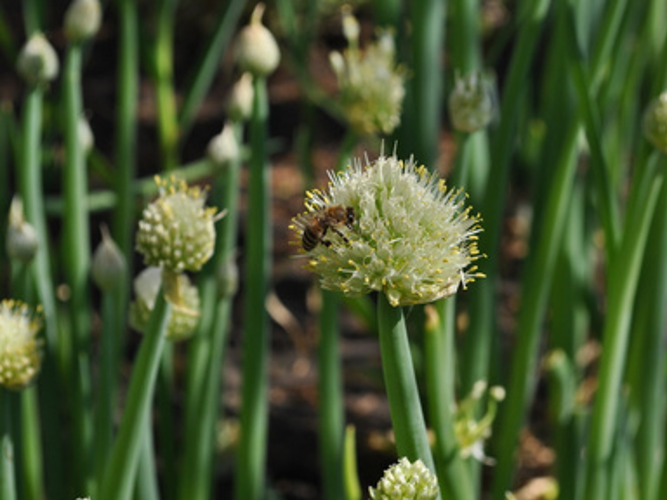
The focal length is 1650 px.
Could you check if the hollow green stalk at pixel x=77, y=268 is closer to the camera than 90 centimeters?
yes
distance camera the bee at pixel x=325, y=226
roughly 34.4 centimeters
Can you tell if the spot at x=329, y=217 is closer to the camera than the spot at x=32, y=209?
yes
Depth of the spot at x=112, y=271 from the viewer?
roughly 42.3 centimeters
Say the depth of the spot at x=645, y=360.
roughly 49.0 centimeters
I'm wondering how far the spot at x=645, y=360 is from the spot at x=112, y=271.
roughly 16.4 centimeters
